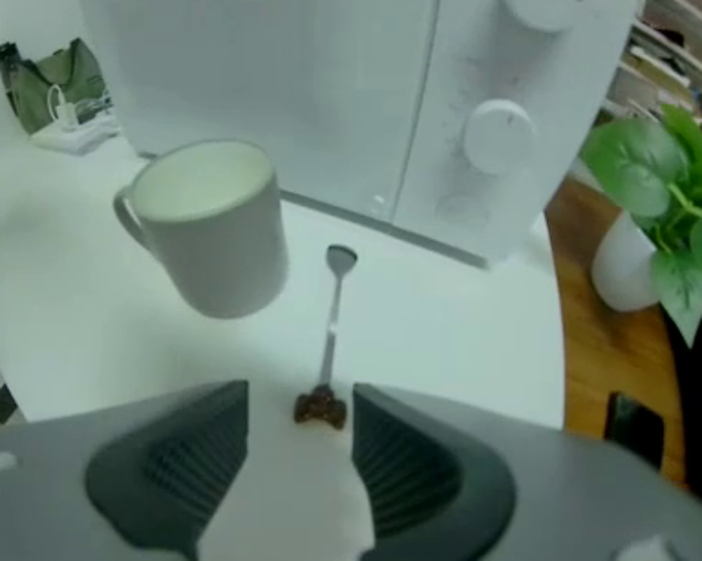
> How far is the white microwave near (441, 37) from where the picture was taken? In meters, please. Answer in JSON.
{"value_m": 0.111}
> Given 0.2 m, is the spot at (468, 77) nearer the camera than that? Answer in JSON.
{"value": true}
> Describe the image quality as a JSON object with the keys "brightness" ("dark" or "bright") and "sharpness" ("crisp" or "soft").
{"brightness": "bright", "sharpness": "soft"}
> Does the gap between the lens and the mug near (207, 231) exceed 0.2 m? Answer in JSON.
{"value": false}
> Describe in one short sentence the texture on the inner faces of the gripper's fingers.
The dark inner faces of the fingers have a row of parallel ridges.
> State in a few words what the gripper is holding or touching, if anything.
Nothing that can be seen
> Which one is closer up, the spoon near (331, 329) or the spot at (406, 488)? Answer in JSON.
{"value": "spot at (406, 488)"}
